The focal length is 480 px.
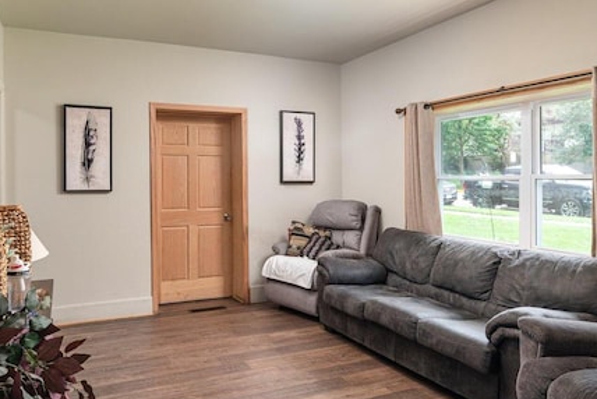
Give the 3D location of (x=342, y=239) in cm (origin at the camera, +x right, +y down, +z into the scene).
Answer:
(46, 42, 514)

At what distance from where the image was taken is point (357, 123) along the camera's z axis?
545 centimetres

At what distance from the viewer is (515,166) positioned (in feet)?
12.3

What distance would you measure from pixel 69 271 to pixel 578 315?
13.3 ft

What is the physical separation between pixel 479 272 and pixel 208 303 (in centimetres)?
299

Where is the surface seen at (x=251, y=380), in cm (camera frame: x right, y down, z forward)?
(-32, 121, 324)

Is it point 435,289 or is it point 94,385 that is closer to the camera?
point 94,385

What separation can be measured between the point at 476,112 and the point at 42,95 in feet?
12.5

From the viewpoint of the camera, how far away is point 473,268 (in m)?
3.51

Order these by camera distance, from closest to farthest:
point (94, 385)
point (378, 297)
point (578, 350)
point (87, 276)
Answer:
point (578, 350) < point (94, 385) < point (378, 297) < point (87, 276)

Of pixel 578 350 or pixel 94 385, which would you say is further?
pixel 94 385

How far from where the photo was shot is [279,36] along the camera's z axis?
461cm

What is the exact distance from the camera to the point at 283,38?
4663 millimetres

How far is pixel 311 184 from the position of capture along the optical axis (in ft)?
18.5

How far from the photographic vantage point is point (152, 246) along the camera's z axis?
189 inches

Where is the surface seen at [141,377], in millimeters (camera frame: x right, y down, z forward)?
(-1075, 1216, 3286)

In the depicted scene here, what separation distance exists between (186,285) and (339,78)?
2.98 meters

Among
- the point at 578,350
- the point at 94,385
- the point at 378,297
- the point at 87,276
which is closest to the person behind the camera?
the point at 578,350

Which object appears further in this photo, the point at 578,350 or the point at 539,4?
the point at 539,4

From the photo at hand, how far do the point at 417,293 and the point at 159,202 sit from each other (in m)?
2.69

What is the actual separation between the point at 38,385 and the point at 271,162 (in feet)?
14.8

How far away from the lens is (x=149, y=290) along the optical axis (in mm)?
4814

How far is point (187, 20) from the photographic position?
408cm
